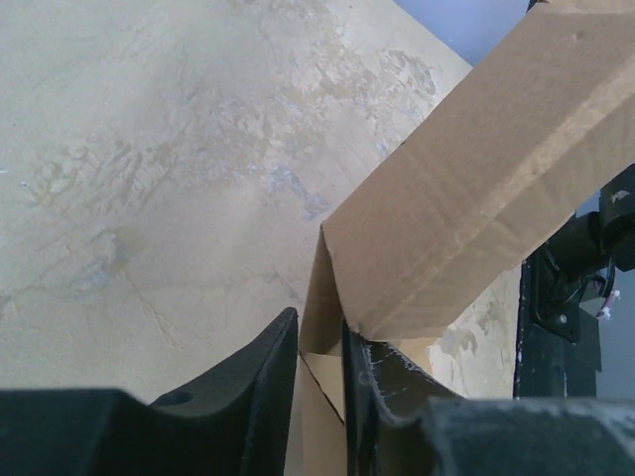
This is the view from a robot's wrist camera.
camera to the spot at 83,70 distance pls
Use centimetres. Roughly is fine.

32 cm.

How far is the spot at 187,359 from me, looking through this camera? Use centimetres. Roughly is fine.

27 cm.

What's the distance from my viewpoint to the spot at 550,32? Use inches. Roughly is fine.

4 in.

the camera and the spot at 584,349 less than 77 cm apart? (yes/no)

Yes.

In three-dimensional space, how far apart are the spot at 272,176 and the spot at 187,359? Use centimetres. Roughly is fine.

16 cm.

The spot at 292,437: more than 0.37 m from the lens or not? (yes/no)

No.

